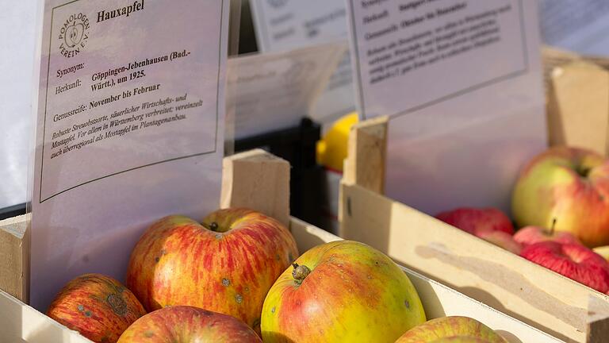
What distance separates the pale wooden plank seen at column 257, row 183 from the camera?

69.1 cm.

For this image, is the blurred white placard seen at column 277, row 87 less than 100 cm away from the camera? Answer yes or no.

Yes.

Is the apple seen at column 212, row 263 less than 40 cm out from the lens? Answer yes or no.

No.

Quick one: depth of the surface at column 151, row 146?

63.9 cm.

